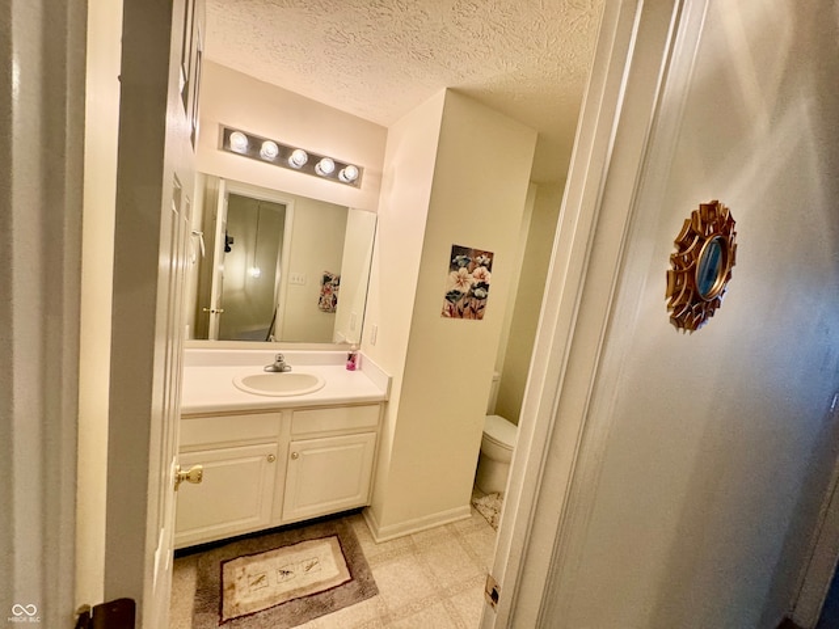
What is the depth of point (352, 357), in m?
2.191
